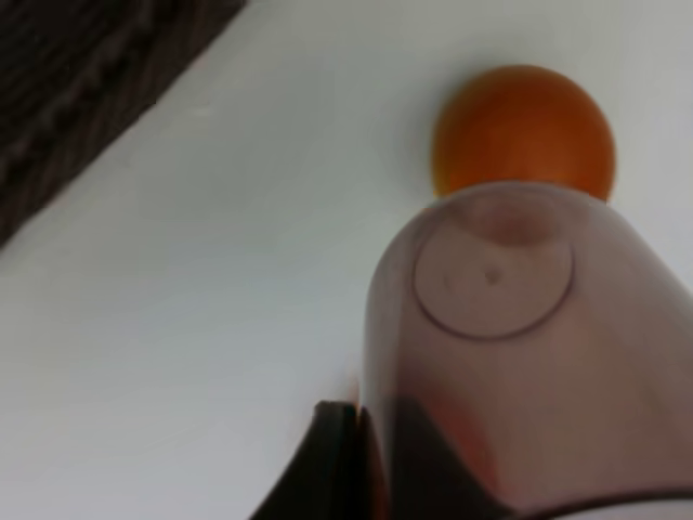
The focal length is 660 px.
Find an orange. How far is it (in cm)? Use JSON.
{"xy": [524, 130], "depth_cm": 21.8}
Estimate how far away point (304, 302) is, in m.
0.287
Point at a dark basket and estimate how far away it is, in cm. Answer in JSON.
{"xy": [77, 77], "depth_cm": 25.7}
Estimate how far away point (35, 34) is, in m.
0.254
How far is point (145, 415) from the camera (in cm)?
30.5
